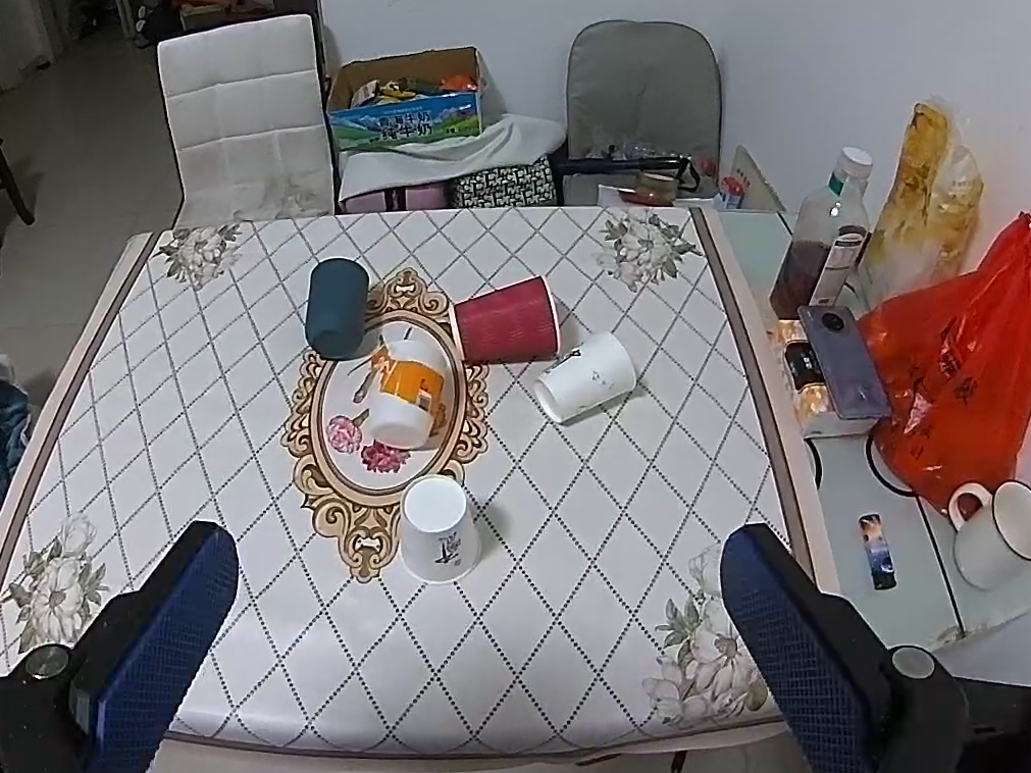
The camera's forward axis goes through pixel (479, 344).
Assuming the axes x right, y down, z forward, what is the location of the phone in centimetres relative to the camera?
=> 41.0, 0.8, 60.9
